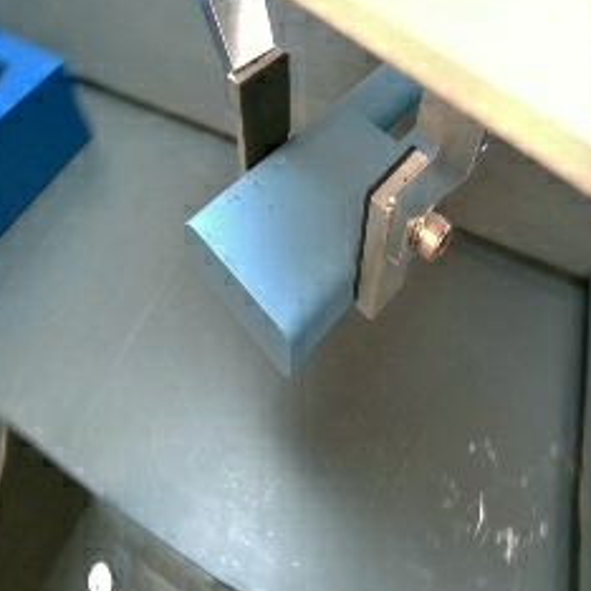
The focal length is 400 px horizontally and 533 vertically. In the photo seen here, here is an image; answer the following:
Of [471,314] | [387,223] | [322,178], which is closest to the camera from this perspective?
[387,223]

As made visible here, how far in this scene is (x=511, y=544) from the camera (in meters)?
0.185

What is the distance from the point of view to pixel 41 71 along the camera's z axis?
283 millimetres

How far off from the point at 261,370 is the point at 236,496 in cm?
5.5

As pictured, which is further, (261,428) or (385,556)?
(261,428)

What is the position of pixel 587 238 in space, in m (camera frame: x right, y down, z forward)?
(0.179, -0.026, 0.239)

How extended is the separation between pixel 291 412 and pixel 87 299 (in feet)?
0.481

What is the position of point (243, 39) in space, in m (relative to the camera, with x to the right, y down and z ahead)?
(-0.017, -0.062, 0.127)

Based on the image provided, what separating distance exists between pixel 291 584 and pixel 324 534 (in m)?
0.023

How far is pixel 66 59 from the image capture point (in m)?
0.358

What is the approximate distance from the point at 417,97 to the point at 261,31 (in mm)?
77

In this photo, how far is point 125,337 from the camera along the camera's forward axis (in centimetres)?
24.2

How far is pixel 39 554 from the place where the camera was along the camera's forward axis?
0.168m

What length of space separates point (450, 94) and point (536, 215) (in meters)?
0.222

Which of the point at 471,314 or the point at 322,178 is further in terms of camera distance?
the point at 471,314

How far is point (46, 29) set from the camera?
14.22 inches

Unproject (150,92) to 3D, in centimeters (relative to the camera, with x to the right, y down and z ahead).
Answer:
(-12.2, -12.8, 33.3)

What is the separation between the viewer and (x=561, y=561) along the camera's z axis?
7.13 inches

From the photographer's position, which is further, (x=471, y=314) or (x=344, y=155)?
(x=471, y=314)

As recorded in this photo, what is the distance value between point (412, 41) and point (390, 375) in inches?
6.99

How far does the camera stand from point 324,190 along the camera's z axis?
0.132m

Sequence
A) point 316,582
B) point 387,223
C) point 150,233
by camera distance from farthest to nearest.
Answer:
point 150,233 > point 316,582 > point 387,223

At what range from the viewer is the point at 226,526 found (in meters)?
0.193
